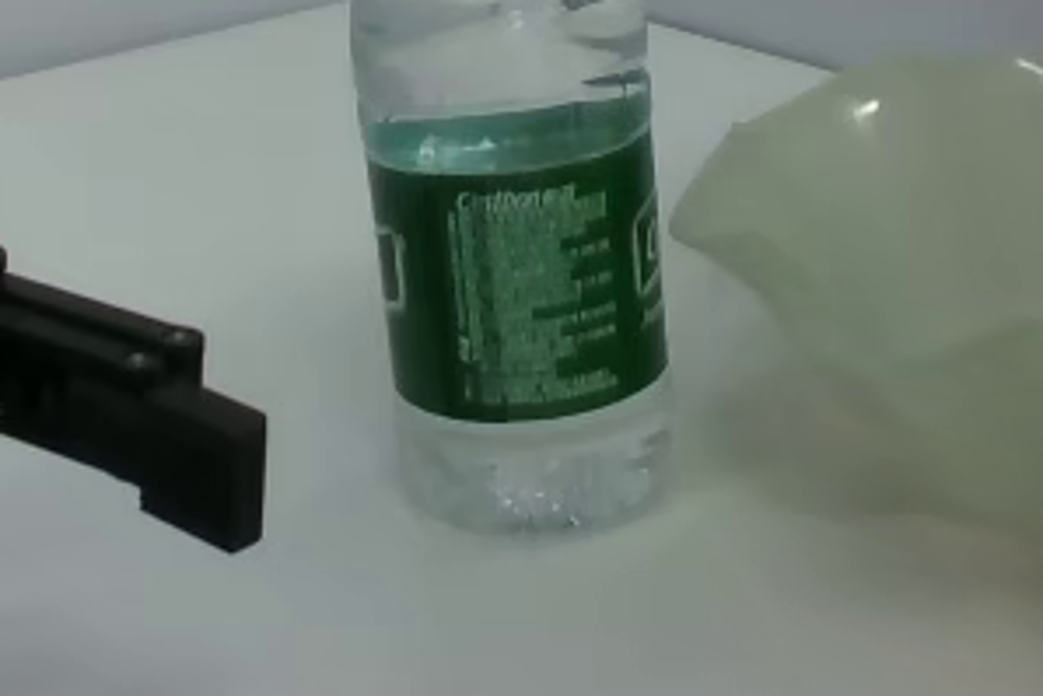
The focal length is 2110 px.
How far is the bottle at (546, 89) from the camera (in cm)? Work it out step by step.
Actual span ≈ 5.8 cm
Opposite edges: (360, 102), (650, 83)
Span in the image = √((650 - 360)² + (102 - 83)²) = 291 px
Distance = focal length × actual span / span in the image = 2110 × 5.8 / 291 = 42.1 cm
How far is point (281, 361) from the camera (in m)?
0.552
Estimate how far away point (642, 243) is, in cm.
42.9
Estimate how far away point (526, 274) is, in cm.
41.8
